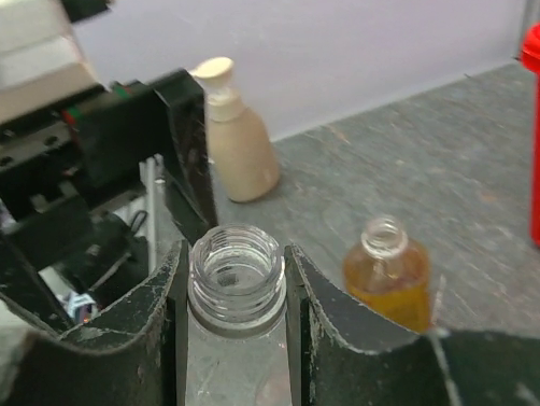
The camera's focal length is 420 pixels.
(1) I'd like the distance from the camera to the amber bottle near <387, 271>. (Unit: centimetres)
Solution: approximately 31.4 centimeters
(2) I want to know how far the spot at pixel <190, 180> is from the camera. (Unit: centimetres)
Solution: approximately 21.7 centimeters
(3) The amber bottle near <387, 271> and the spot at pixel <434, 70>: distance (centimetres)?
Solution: approximately 59.9 centimeters
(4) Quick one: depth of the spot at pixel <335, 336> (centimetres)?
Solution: approximately 7.3 centimeters
